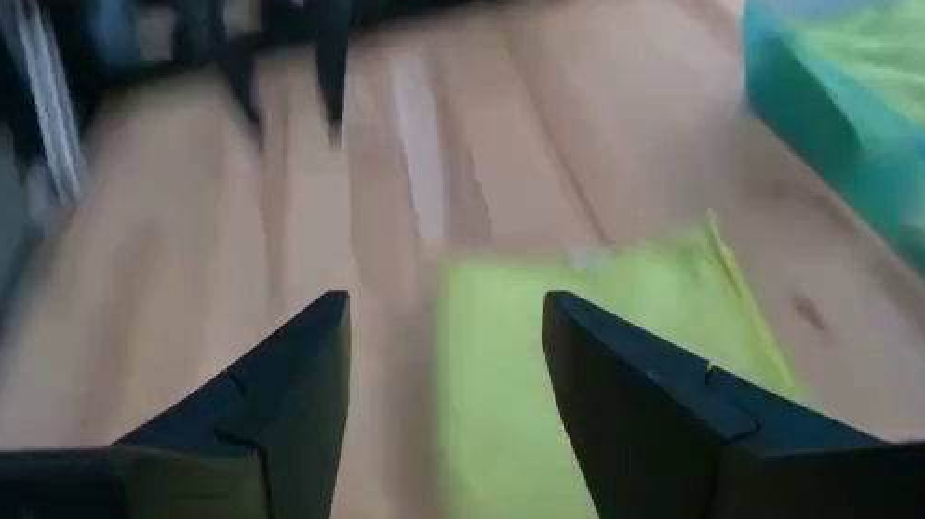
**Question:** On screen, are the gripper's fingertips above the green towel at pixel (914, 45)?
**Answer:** No.

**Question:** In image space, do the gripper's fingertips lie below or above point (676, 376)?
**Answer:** In the image, the gripper's fingertips are above point (676, 376).

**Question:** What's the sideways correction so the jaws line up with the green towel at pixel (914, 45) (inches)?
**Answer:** For the green towel at pixel (914, 45): 10.2 in to the right.

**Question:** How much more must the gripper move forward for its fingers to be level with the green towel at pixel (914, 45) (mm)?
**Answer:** That'd be 232 mm.

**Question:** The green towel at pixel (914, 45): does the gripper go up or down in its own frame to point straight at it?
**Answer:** To aim directly at the green towel at pixel (914, 45), the end effector must shift, in its own frame, up.

